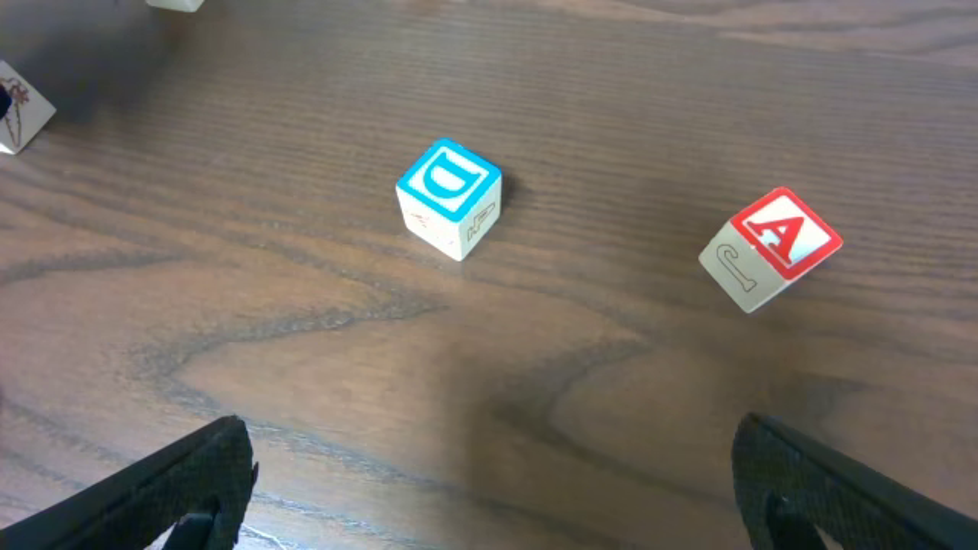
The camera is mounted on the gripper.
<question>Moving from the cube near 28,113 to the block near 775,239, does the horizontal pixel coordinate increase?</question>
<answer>Yes</answer>
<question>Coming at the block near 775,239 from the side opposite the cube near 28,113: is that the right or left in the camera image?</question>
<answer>Right</answer>
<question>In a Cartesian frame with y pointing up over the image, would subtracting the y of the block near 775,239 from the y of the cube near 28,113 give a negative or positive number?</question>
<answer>Positive</answer>
